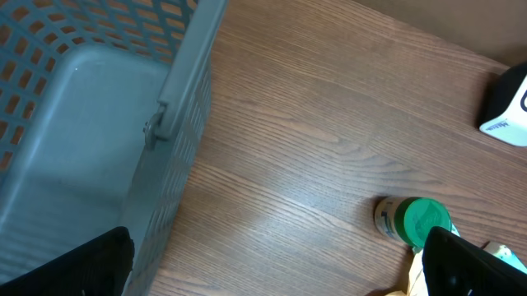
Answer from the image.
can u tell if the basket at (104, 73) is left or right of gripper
Left for the basket at (104, 73).

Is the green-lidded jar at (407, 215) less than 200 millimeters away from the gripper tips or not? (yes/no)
No.

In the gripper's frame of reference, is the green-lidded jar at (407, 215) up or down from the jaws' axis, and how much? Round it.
It's 5 inches down in the gripper's frame.

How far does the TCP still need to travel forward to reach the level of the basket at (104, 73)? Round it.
I'd say 14 inches.

